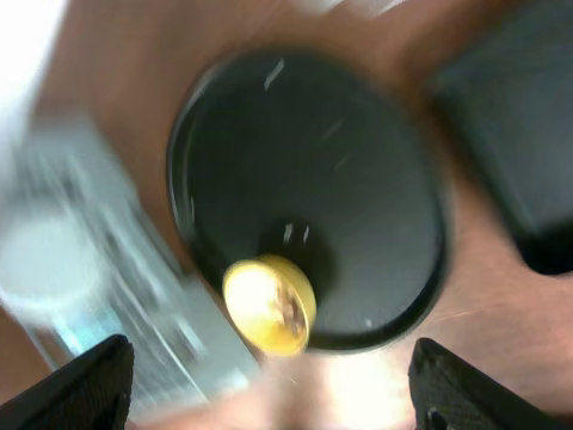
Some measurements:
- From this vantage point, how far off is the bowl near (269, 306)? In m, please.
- 0.515 metres.
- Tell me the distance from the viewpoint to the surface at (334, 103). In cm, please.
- 38.2 centimetres.
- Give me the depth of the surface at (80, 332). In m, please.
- 0.680 metres.
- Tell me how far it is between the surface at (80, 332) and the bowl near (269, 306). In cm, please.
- 39.6 centimetres.
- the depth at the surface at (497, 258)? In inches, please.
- 14.2 inches.
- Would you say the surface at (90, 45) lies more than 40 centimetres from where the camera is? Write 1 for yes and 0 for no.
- 1
